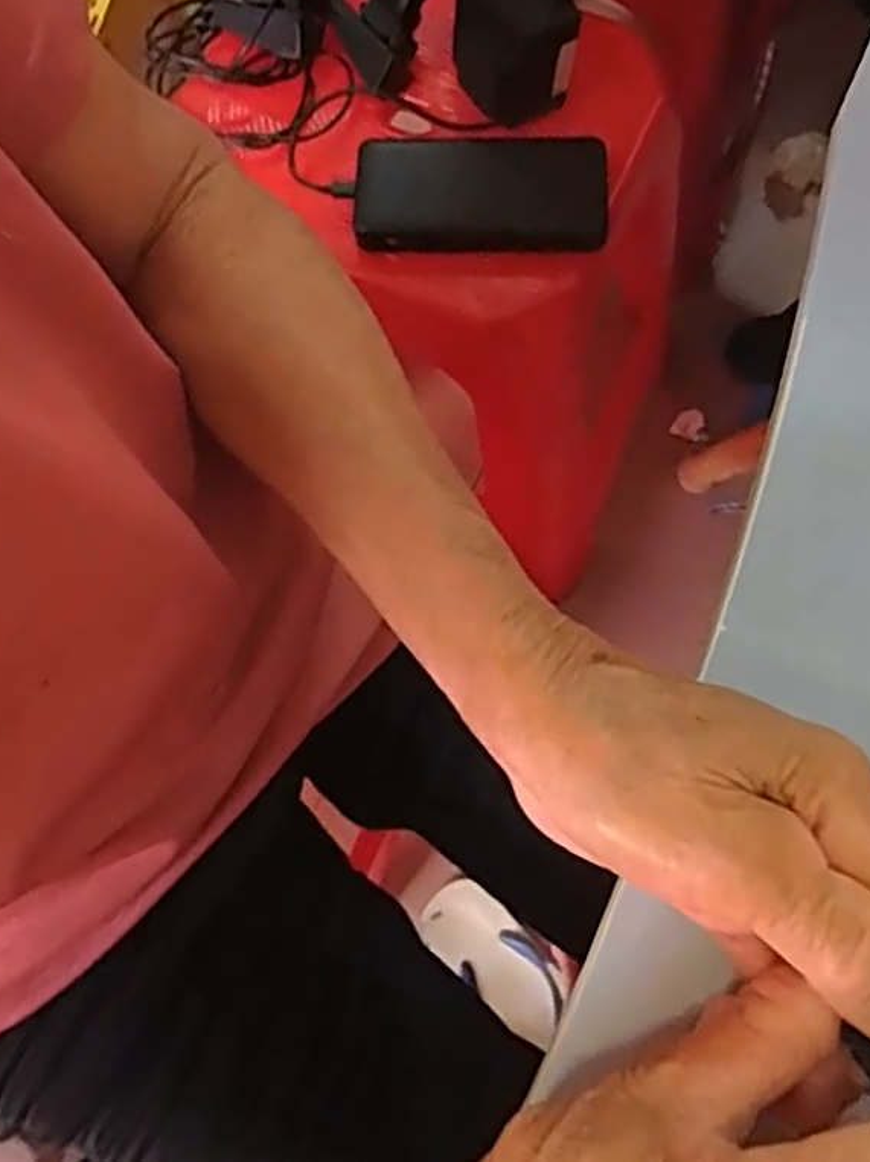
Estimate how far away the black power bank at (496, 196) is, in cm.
60.2
